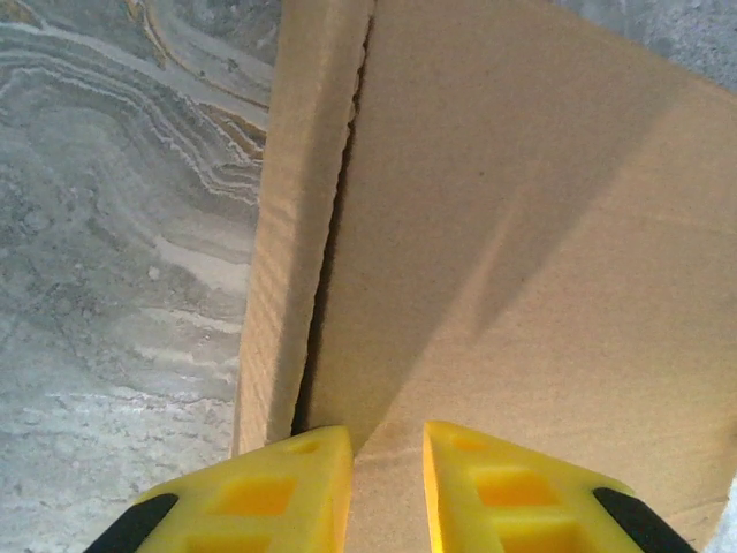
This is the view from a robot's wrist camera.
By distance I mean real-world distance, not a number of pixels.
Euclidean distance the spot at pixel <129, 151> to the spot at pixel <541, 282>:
10.0 cm
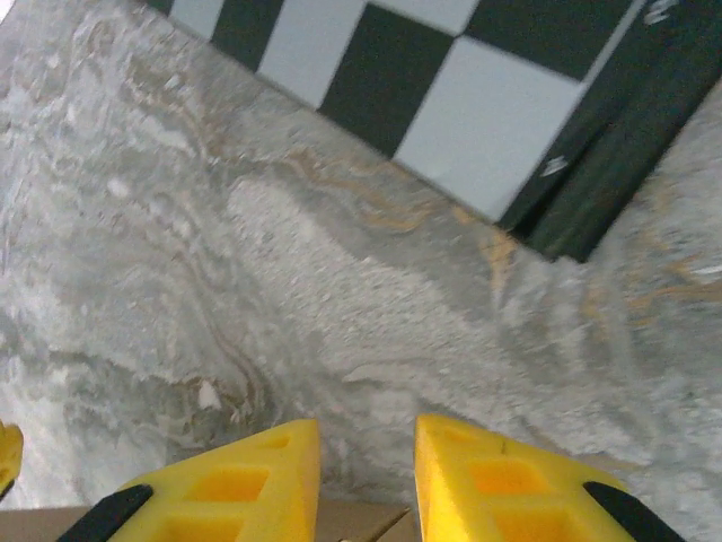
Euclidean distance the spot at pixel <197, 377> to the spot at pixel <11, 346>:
34.8 cm
